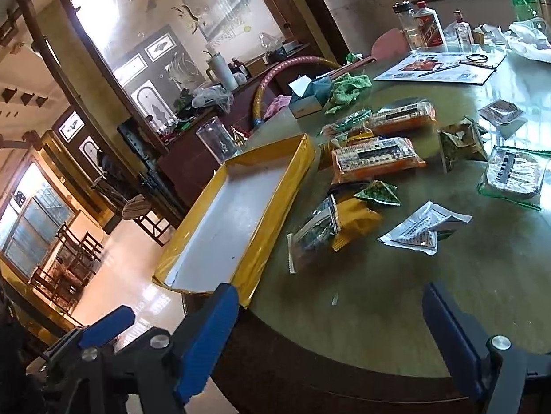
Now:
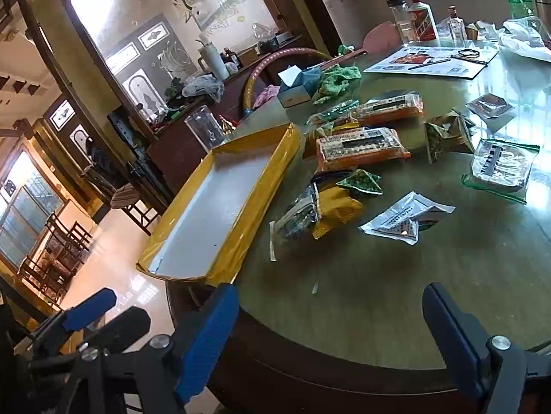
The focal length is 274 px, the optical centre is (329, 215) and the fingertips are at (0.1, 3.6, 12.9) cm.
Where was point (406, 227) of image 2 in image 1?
[425, 237]
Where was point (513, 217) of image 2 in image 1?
[529, 224]
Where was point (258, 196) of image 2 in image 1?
[275, 208]
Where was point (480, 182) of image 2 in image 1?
[495, 190]
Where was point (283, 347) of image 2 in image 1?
[303, 359]
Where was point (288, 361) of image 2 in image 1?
[308, 373]
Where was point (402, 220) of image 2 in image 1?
[421, 231]
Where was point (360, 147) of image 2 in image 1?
[376, 158]
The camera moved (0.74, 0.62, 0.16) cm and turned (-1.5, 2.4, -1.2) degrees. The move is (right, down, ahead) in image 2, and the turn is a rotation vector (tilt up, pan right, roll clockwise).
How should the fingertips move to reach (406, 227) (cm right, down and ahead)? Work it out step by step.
Same point in image 1: (425, 237)
Lens distortion: small
With the camera's turn undone = (425, 237) rotated by (1.5, -2.4, 1.2) degrees = (412, 231)
Disparity in x = 412 - 406 = 6 px, too small to triangulate
Estimated depth ≈ 24.6 cm
Right of the camera ≈ 7.2 cm
Down from the camera ≈ 1.1 cm
From the fingertips = (right, down, depth) - fingertips = (7.2, 1.1, 24.6) - (0.1, 3.6, 12.9) = (7.1, -2.5, 11.7) cm
Would the fingertips close on that exact spot? no
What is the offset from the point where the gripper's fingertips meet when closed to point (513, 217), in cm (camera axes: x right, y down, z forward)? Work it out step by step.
Same point in image 1: (529, 224)
Lens distortion: too large to triangulate
Estimated depth ≈ 25.4 cm
Right of the camera ≈ 20.6 cm
Down from the camera ≈ 0.2 cm
From the fingertips = (right, down, depth) - fingertips = (20.6, 0.2, 25.4) - (0.1, 3.6, 12.9) = (20.5, -3.4, 12.5) cm
Would the fingertips close on that exact spot? no
